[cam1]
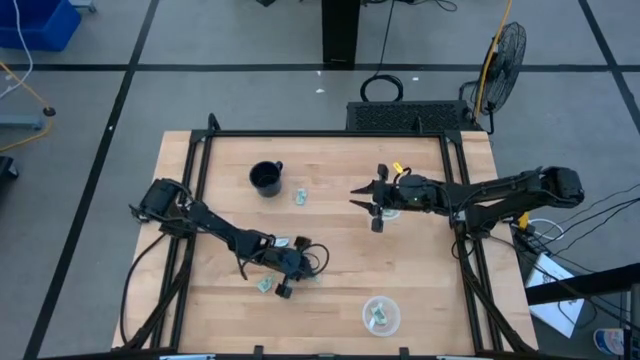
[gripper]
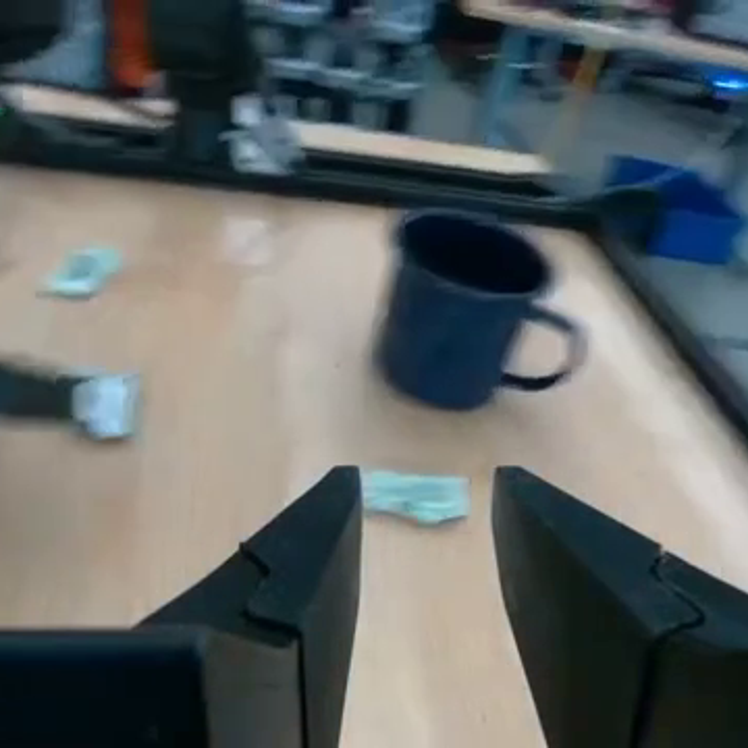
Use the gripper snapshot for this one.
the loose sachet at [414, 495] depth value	0.348 m
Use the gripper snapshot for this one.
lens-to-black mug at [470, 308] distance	0.361 m
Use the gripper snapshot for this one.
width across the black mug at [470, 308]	0.113 m
